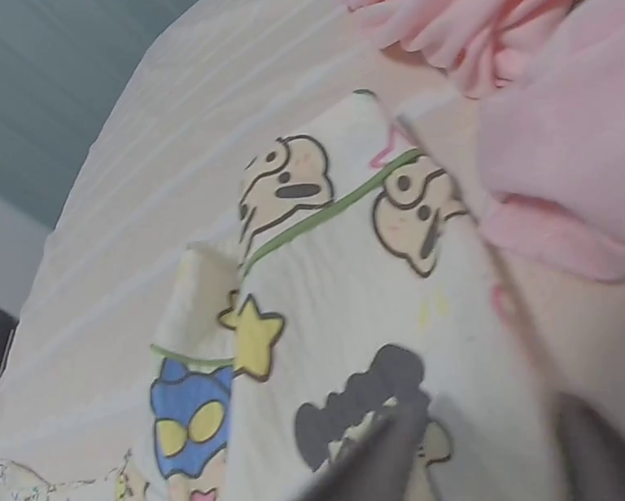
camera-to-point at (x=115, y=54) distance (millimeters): 1391
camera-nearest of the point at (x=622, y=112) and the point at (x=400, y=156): point at (x=622, y=112)
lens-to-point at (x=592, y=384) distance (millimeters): 77
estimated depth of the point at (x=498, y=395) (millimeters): 92
